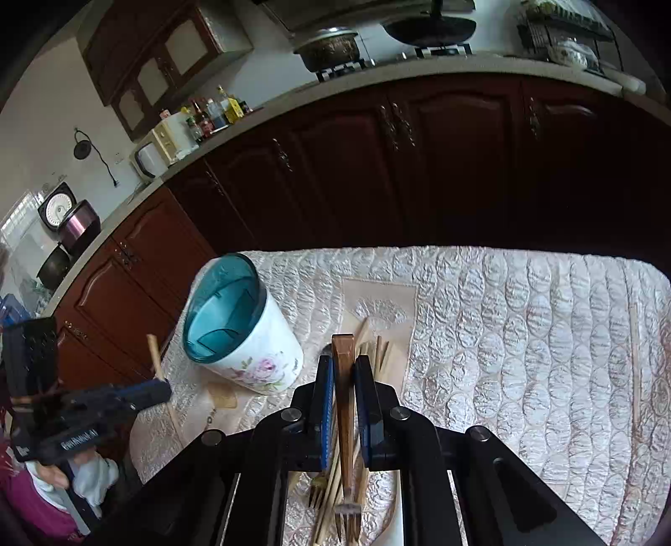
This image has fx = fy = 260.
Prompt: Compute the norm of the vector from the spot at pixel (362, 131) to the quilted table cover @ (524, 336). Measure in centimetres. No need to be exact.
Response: Roughly 73 cm

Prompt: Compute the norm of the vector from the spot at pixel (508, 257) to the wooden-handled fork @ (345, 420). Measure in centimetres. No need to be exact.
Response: Roughly 26 cm

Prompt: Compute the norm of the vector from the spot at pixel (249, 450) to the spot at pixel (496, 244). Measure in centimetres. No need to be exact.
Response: Roughly 103 cm

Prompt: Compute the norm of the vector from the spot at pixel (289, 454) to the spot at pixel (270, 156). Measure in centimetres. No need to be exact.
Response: Roughly 99 cm

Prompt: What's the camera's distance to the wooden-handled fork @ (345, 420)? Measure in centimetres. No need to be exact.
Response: Roughly 12 cm

